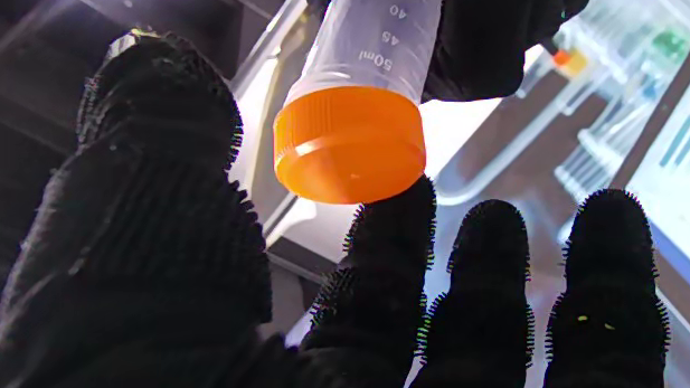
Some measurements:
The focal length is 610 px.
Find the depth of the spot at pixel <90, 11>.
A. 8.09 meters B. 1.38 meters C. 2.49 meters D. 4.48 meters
D

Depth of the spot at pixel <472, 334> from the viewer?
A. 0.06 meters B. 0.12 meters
B

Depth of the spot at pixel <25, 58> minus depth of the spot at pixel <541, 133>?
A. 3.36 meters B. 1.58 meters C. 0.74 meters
A

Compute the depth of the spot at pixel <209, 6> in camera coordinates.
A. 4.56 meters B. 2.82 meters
A

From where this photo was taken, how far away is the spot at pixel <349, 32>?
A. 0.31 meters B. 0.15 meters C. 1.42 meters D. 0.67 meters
B

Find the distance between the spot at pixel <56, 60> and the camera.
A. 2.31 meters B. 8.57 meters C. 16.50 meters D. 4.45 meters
D

